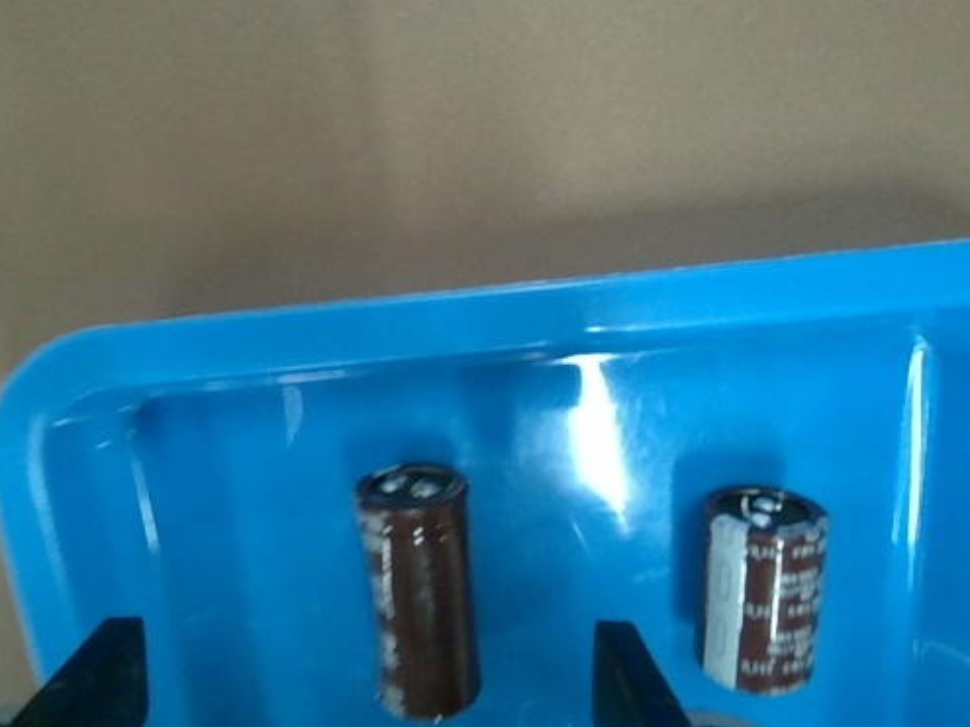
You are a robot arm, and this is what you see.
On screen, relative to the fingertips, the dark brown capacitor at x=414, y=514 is higher.
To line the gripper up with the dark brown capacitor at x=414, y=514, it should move 1.0 cm right and 2.8 cm up.
